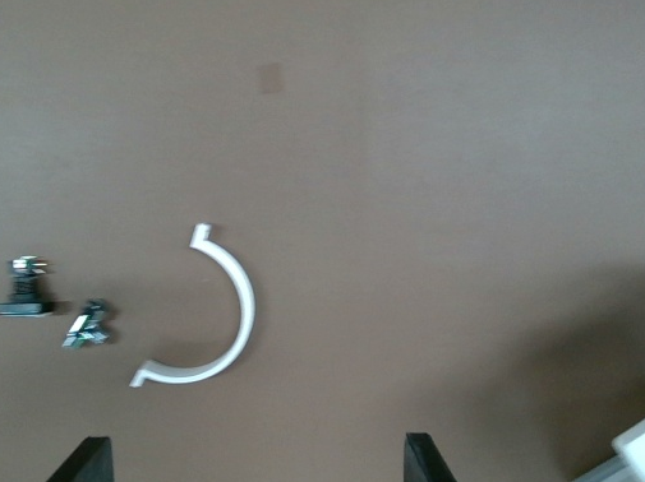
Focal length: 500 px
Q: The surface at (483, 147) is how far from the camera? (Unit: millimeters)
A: It's about 530 millimeters away.
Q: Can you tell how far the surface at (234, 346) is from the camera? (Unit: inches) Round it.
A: Estimated at 21 inches.
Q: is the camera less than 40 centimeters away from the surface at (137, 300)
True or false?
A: false
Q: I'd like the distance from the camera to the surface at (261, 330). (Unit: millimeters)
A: I'd estimate 541 millimeters.
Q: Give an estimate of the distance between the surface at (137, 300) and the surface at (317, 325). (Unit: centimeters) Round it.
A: Roughly 20 centimeters.
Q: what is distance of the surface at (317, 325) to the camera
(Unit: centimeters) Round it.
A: That's 54 centimeters.
